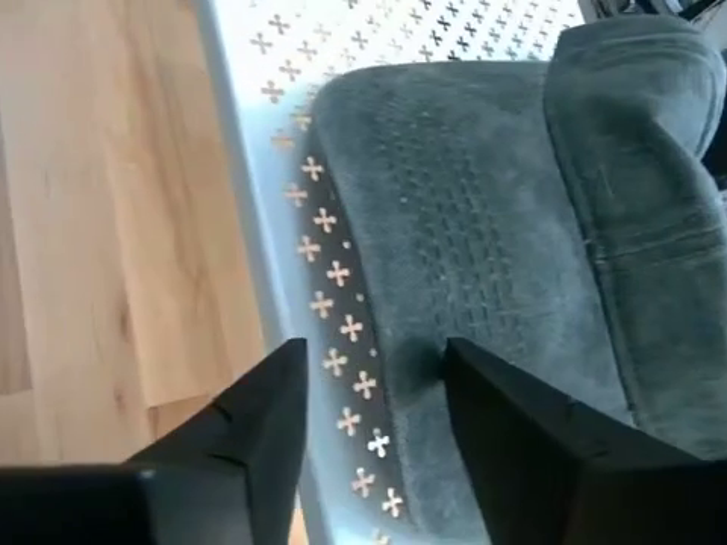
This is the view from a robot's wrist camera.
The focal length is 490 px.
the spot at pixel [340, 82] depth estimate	140 millimetres
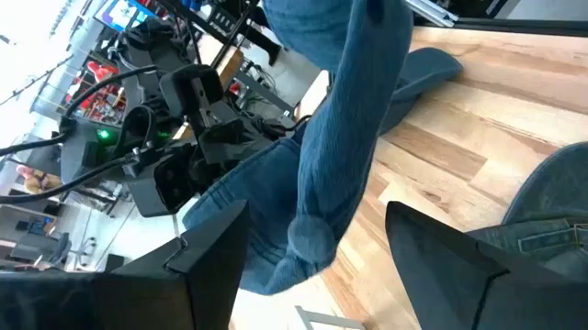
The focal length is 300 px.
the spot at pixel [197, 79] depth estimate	282 millimetres
